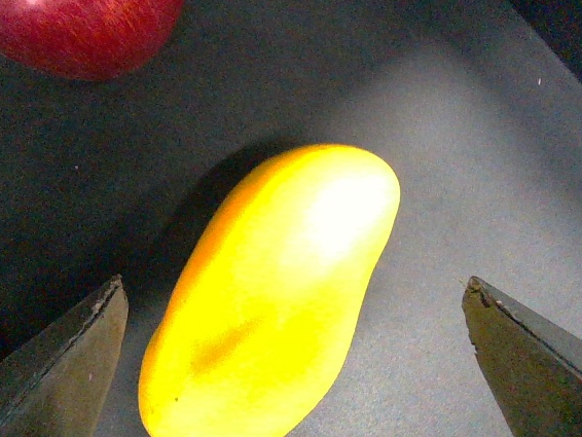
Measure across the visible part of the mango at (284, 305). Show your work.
True size ≈ 5.9 cm
Endpoints: (188, 260), (352, 337)
Size in pixels = √((352 - 188)² + (337 - 260)²) = 181 px
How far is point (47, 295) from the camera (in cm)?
16.1
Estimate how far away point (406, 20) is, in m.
0.190
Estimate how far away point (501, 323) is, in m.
0.085
